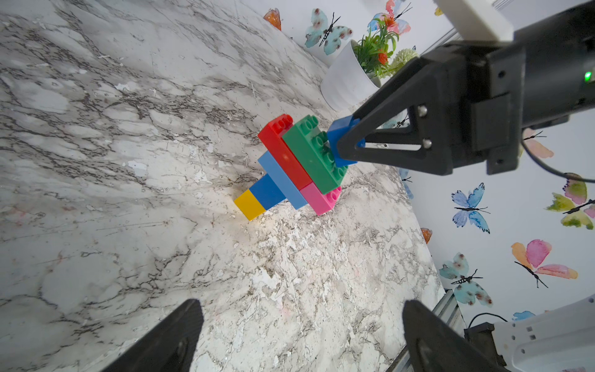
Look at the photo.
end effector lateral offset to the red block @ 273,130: Left by 2.1 cm
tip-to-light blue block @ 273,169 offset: Left by 2.4 cm, up by 1.8 cm, forward by 11.4 cm
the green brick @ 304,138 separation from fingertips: 11.2 cm
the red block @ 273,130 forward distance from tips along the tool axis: 10.8 cm
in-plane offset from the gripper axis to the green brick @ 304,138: Right by 0.4 cm, up by 4.7 cm
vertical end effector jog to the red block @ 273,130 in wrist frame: Up by 5.1 cm
